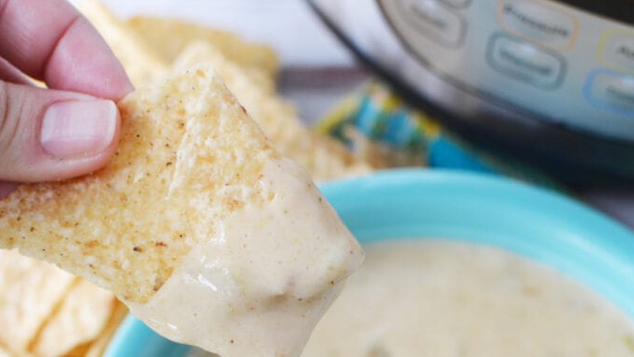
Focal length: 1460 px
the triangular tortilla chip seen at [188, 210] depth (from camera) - 298 mm
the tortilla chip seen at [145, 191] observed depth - 304 mm
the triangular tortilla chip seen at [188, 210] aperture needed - 68 mm
